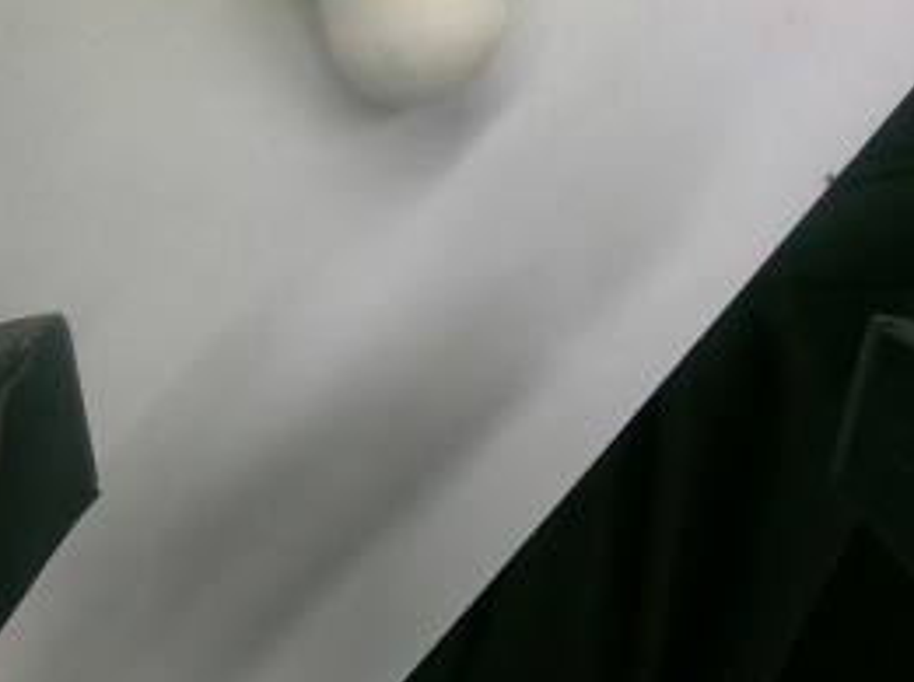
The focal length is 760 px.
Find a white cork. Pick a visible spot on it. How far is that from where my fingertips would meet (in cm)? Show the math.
Where the fingertips would meet: at (465, 355), depth ≈ 10.8 cm
White cork: at (411, 26), depth ≈ 9.9 cm
Forward = object depth − fingertip depth = 9.9 − 10.8 = -0.9 cm
Right of the fingertips ≈ -0.7 cm
Down from the fingertips ≈ -4.3 cm
Distance = √(forward² + right² + down²) = √((-0.9)² + (-0.7)² + (-4.3)²) = 4.4 cm
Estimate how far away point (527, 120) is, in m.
0.129
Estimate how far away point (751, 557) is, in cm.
20.3
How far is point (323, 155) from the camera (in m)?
0.122
